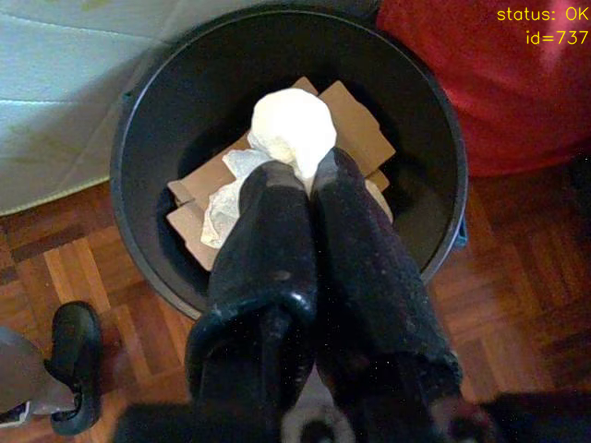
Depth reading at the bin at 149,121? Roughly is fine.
About 33 centimeters.
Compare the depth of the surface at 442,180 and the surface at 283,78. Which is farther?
The surface at 283,78.
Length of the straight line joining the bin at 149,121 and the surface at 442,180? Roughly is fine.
About 27 centimeters.
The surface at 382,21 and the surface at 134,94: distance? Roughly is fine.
About 22 centimeters.
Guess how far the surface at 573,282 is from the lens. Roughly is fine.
About 59 centimeters.
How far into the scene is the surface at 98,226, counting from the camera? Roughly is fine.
About 60 centimeters.
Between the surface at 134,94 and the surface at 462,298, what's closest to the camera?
The surface at 134,94.
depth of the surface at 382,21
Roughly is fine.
About 32 centimeters.
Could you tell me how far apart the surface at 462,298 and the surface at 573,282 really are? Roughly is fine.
About 19 centimeters.
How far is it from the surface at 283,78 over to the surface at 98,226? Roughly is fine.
About 40 centimeters.
